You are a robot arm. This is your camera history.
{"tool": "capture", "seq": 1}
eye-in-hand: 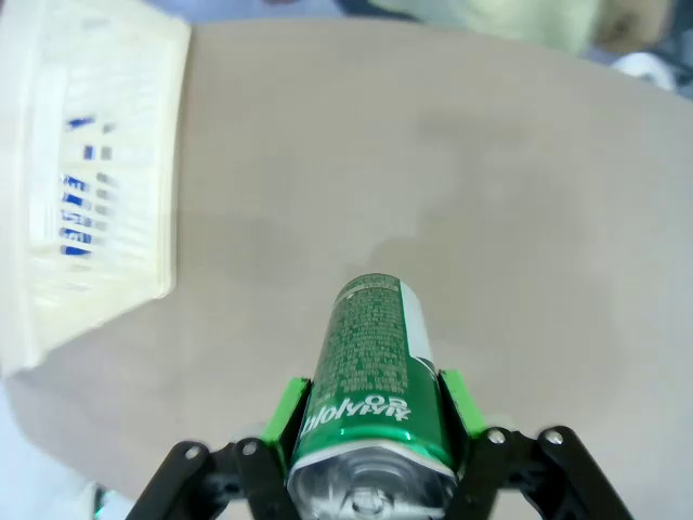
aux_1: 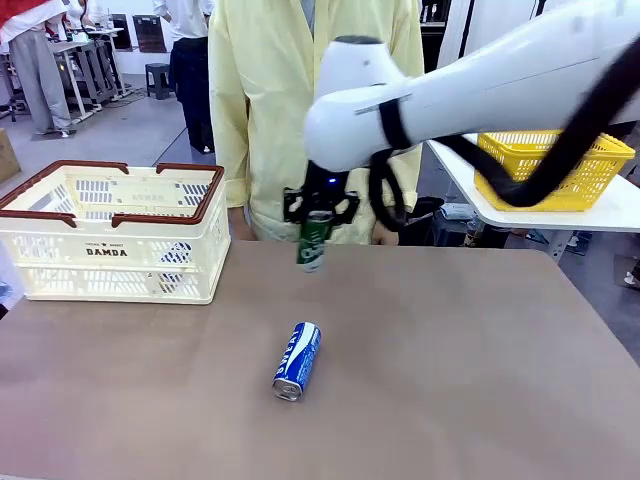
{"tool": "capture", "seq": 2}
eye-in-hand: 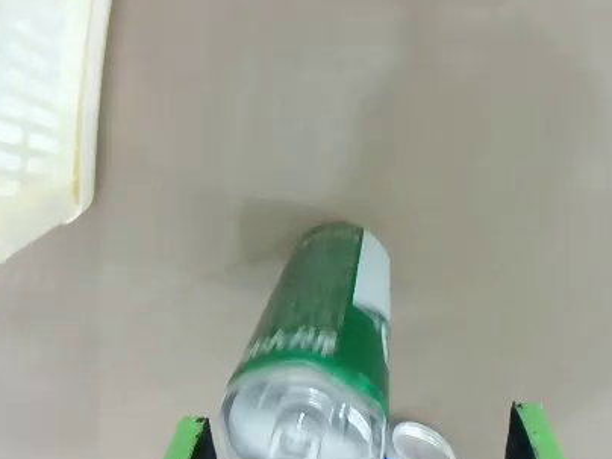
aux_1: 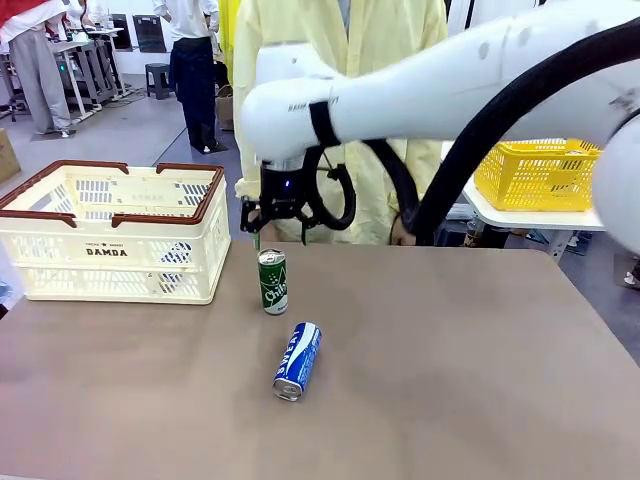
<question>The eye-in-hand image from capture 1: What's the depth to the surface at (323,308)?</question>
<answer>Around 0.318 metres</answer>
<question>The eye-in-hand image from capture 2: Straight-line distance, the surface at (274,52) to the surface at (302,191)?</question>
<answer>Around 0.068 metres</answer>
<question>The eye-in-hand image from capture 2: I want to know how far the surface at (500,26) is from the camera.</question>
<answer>Around 0.225 metres</answer>
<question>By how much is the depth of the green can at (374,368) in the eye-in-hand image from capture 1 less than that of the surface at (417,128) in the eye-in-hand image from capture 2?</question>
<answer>0.128 metres</answer>
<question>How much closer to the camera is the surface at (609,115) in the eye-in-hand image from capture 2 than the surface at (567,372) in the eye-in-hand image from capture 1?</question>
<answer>0.048 metres</answer>
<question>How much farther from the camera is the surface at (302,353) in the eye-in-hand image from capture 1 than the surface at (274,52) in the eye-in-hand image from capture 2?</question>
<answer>0.089 metres</answer>
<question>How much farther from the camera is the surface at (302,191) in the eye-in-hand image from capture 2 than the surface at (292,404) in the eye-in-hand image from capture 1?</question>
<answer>0.143 metres</answer>
